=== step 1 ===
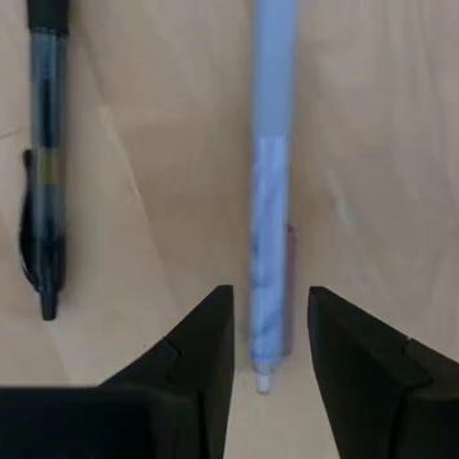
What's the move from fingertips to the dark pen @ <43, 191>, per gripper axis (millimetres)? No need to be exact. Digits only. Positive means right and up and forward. [-67, 23, 26]
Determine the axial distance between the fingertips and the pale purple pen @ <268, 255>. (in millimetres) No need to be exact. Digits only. 20
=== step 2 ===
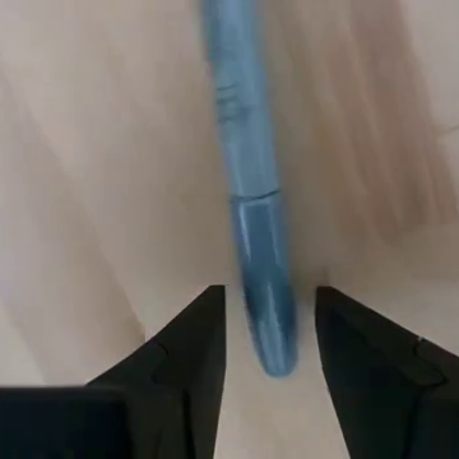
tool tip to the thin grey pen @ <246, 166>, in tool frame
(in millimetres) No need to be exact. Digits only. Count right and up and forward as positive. [-6, 36, 1]
